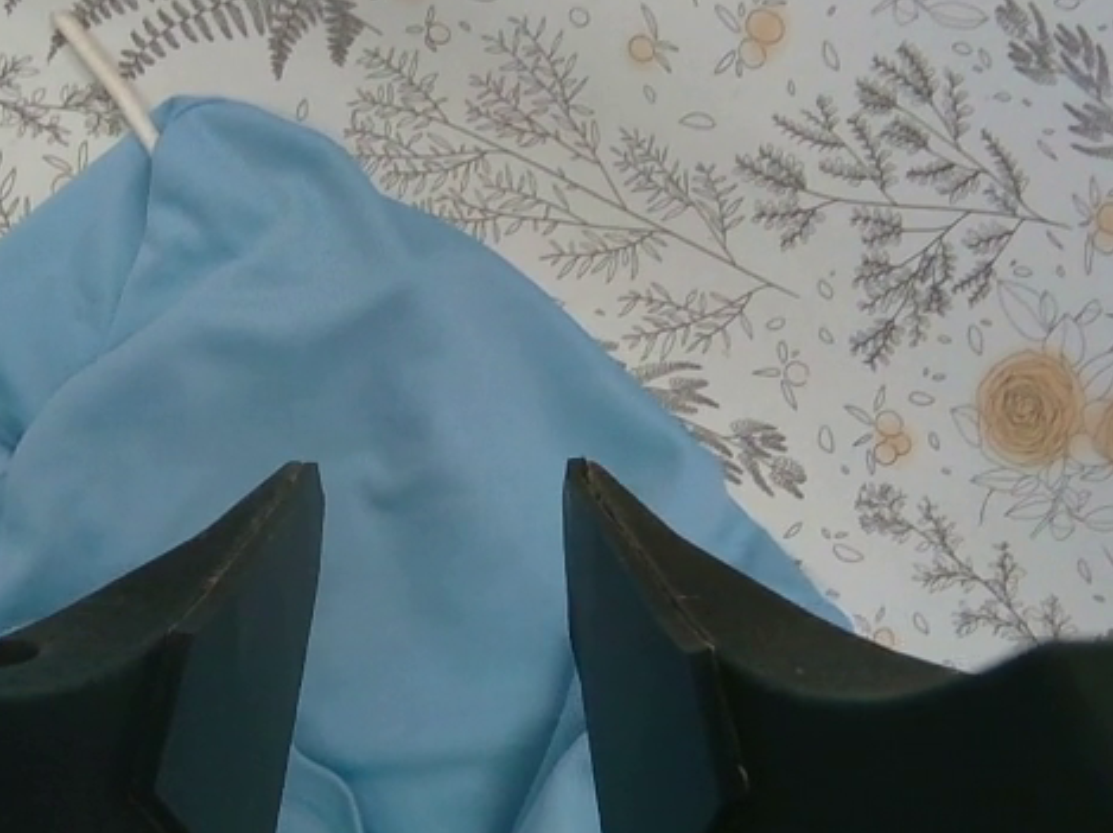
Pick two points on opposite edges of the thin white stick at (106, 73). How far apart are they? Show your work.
True size ≈ 4.7 cm
Endpoints: (60, 12), (155, 139)
Apparent size = √((155 - 60)² + (139 - 12)²) = 159 px
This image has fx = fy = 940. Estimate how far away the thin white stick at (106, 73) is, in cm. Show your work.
Distance = focal length × true size / apparent size = 940 × 4.7 / 159 = 27.8 cm
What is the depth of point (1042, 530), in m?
0.314
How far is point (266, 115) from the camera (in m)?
0.266
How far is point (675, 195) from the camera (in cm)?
29.8
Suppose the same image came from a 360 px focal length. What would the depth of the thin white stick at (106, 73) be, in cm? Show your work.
Distance = focal length × true size / apparent size = 360 × 4.7 / 159 = 10.6 cm
